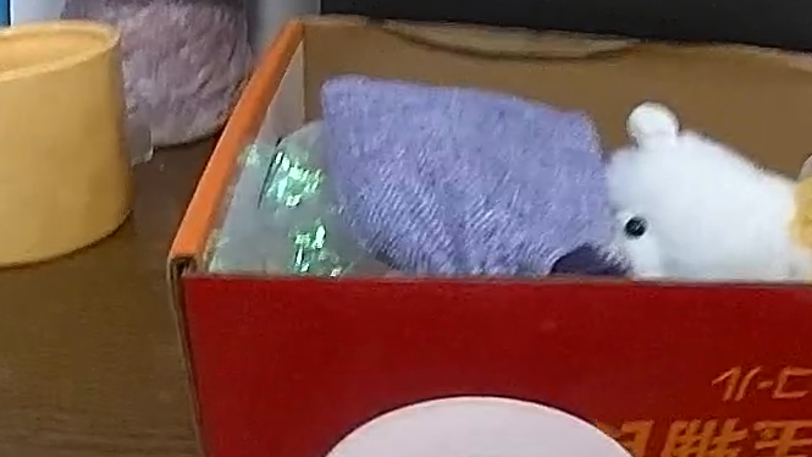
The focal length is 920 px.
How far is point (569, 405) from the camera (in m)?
0.204
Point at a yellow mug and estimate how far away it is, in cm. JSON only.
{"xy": [17, 158], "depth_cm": 30.7}
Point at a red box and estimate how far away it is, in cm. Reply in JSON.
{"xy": [736, 389], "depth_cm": 20.6}
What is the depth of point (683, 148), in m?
0.288
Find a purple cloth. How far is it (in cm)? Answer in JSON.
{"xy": [445, 180], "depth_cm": 24.7}
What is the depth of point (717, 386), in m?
0.205
